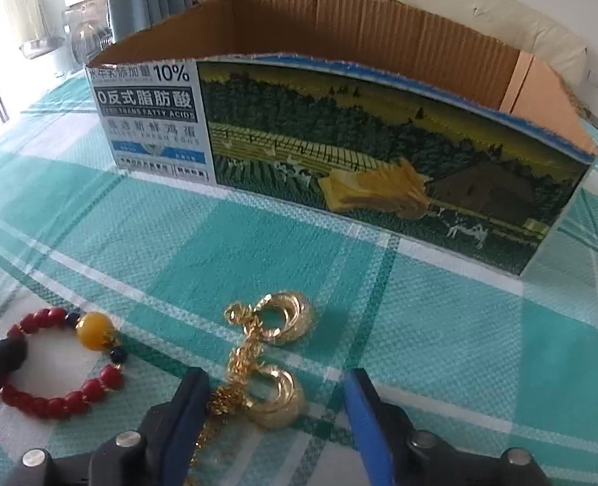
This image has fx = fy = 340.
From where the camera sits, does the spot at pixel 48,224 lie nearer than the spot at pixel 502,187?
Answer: no
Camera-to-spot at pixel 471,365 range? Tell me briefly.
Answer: It's roughly 12.5cm from the lens.
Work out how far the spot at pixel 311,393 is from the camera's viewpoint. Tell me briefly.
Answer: Estimated at 11.6cm.
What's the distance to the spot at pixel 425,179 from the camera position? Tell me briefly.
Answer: Roughly 14.3cm from the viewpoint.
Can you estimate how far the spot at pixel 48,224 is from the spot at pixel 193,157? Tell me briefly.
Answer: The distance is about 10.4cm.
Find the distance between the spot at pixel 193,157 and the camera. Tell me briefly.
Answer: Close to 18.1cm.
